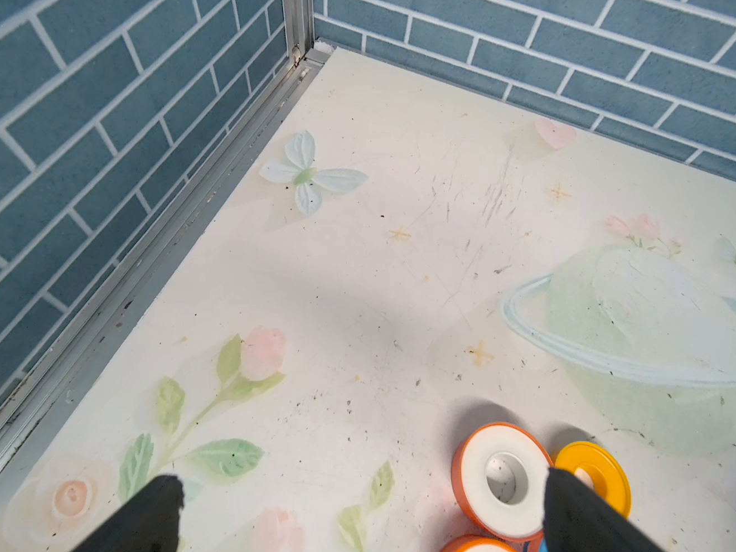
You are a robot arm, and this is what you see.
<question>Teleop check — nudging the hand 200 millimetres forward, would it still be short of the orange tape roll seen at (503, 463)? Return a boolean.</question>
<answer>false</answer>
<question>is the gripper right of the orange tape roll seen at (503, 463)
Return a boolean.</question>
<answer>false</answer>
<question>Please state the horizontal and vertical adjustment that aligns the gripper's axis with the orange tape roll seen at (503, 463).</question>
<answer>115 millimetres right; 180 millimetres down</answer>
